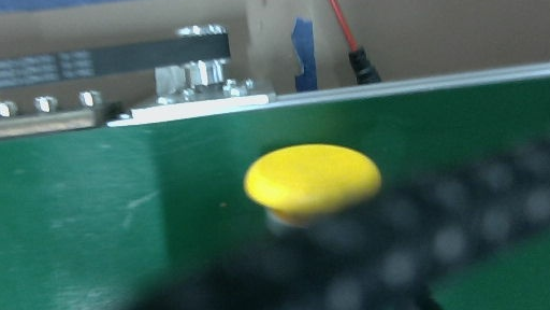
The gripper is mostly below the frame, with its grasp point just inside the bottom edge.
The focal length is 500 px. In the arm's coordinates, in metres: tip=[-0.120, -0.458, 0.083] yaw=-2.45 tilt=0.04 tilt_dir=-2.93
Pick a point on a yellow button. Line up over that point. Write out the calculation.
Yellow button: at (303, 182)
Going straight down, the gripper lands at: (280, 217)
Gap right in the picture ~ 0.002 m
Gap up in the picture ~ 0.040 m
Picture right, in the arm's axes = (cos(yaw), sin(yaw)) = (cos(-2.45), sin(-2.45)) = (-0.770, -0.638)
Picture up, in the arm's axes = (-sin(yaw), cos(yaw)) = (0.638, -0.770)
Move = gap right * picture right + gap up * picture up = 0.002 * (-0.770, -0.638) + 0.040 * (0.638, -0.770) = (0.024, -0.032) m
Target = tip + move = (-0.120, -0.458) + (0.024, -0.032) = (-0.096, -0.490) m
Distance to move = sqrt(0.024**2 + (-0.032)**2) = 0.040 m
Lined up already (within 0.02 m)? 0.040 >= 0.02, so no
